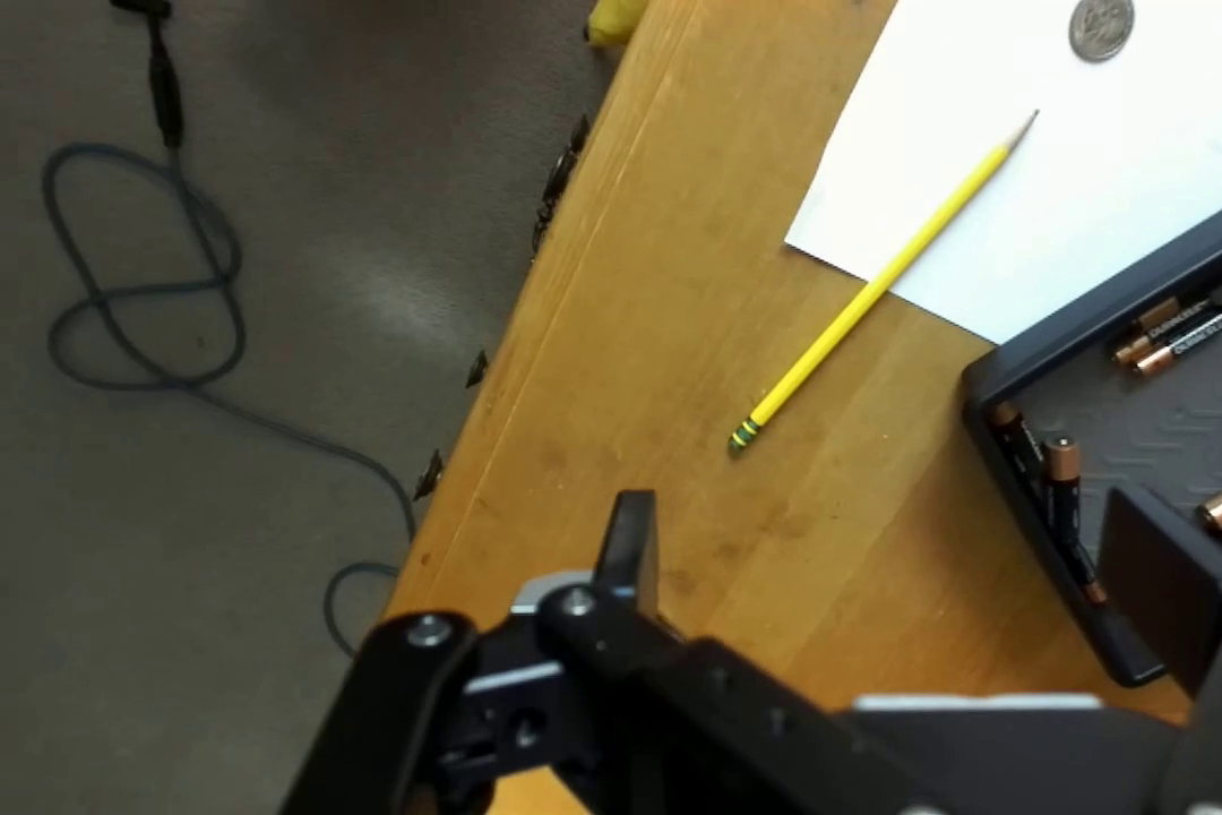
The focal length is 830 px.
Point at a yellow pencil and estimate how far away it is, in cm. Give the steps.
Position in the image: (877, 286)
Opposite edges: (729, 449), (1037, 111)
Apparent size = √((1037 − 729)² + (449 − 111)²) = 457 px
True size ≈ 17.6 cm
Distance from the camera = focal length × true size / apparent size = 830 × 17.6 / 457 = 32.0 cm
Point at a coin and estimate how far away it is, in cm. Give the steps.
Position in the image: (1089, 41)
Opposite edges: (1069, 31), (1130, 31)
Apparent size = 1130 − 1069 = 61 px
True size ≈ 2.2 cm
Distance from the camera = focal length × true size / apparent size = 830 × 2.2 / 61 = 29.9 cm
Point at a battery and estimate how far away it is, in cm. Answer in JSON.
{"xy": [1214, 320], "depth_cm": 33.9}
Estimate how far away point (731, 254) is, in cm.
32.1
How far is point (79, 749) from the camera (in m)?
1.37
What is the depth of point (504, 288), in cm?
110.5
